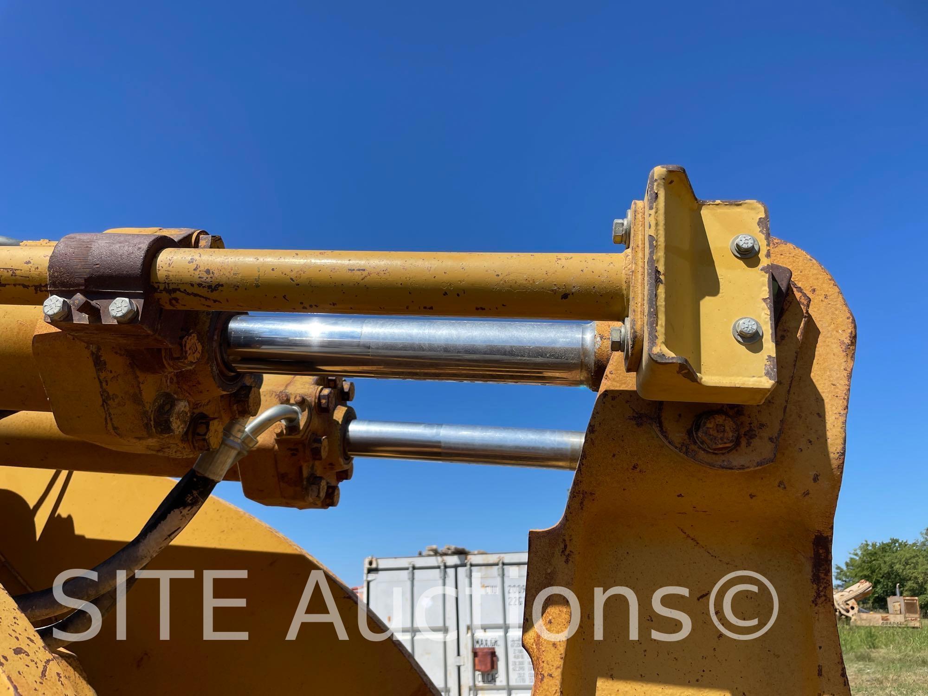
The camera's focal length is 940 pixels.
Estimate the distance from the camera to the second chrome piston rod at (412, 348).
96.7 centimeters
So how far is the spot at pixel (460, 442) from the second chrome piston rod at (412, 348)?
34.3 centimeters
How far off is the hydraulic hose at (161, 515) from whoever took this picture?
100.7 centimeters
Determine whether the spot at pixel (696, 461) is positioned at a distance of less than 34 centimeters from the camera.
no
